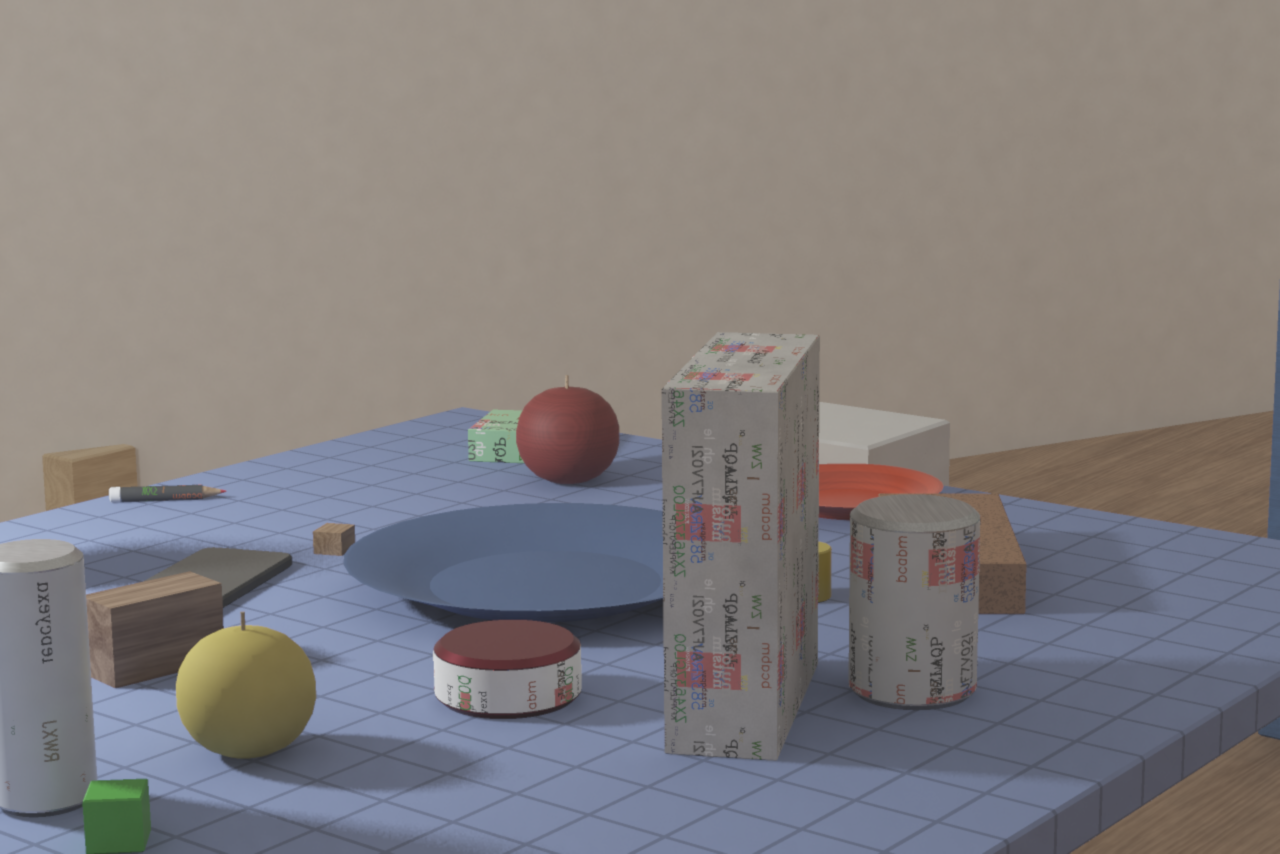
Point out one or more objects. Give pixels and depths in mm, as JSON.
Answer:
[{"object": "can", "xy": [44, 679], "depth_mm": 1191}]

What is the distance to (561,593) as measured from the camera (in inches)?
62.04

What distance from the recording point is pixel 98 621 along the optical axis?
1.409 m

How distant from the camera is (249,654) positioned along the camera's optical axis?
1262mm

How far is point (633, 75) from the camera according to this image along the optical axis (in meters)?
4.420

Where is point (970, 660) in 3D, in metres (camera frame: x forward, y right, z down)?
(1.360, 0.189, 0.133)

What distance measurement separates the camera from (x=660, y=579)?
1.606m

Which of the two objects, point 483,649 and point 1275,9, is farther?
point 1275,9

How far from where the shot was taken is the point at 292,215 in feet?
13.583

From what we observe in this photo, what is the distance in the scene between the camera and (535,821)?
1196 millimetres

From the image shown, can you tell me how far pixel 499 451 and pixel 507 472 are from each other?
0.120 feet

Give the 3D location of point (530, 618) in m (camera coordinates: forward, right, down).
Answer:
(1.510, -0.069, 0.121)

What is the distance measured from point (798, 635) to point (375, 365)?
2989 mm

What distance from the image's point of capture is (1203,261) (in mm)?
5199

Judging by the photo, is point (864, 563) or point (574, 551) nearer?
point (864, 563)

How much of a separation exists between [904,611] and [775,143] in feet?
10.921

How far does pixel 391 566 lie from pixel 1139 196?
3724 mm

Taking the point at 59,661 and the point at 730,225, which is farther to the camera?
the point at 730,225
